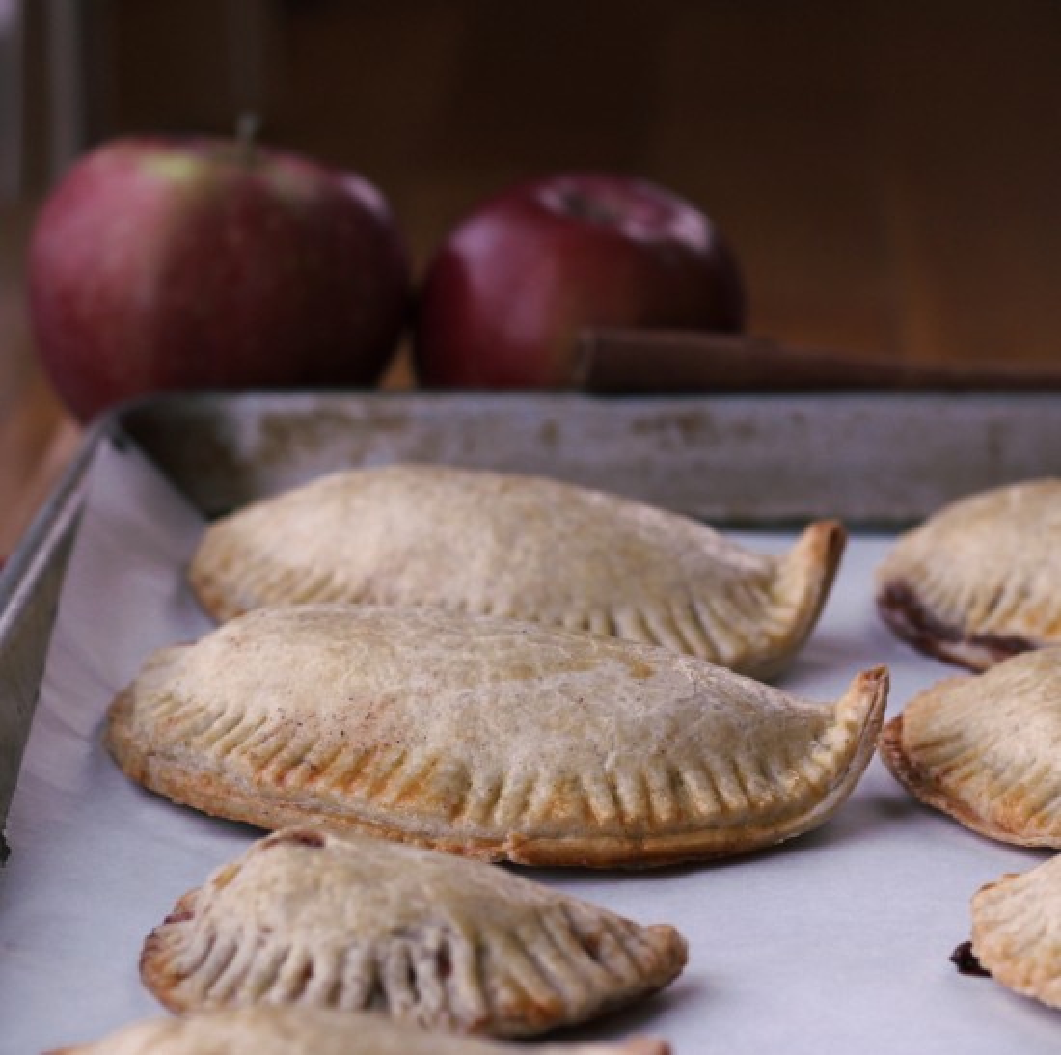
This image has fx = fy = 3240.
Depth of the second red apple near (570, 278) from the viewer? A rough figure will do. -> 0.73 meters
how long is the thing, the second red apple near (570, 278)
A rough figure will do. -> 0.07 meters
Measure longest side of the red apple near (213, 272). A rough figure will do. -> 0.08 meters
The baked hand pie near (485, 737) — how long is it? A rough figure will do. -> 0.12 meters
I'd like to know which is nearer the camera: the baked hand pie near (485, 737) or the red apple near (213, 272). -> the baked hand pie
